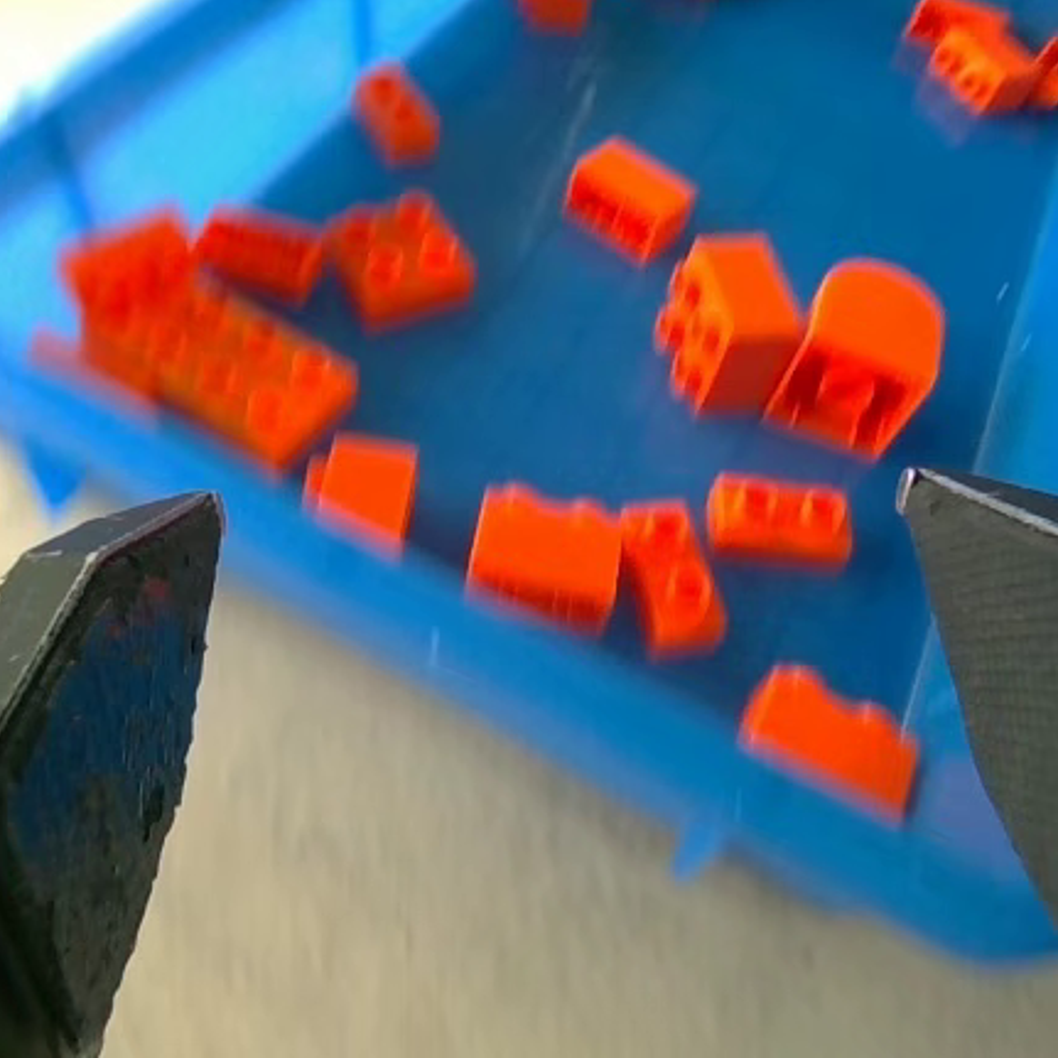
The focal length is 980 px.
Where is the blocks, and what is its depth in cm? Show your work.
Position in the image: (747, 322)
Edge pixels: (731, 236), (731, 411)
Size in pixels = 411 - 236 = 175 px
Real size ≈ 4.1 cm
Distance = focal length · real size / size in pixels = 980 · 4.1 / 175 = 23.0 cm
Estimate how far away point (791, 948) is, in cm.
17.6
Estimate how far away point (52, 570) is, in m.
0.07
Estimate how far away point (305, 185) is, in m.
0.27
